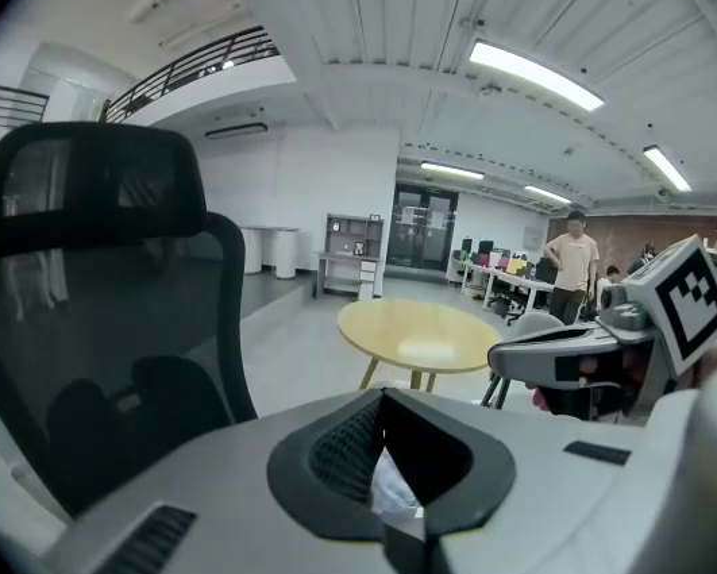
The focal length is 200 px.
The spot at pixel (x=330, y=200) has a depth from the camera of 3.0 meters.
The spot at pixel (x=542, y=300) has a depth from the camera of 2.3 meters.
The spot at pixel (x=228, y=143) has a depth from the camera of 3.0 meters.
The spot at pixel (x=434, y=173) has a depth from the camera of 4.0 meters.
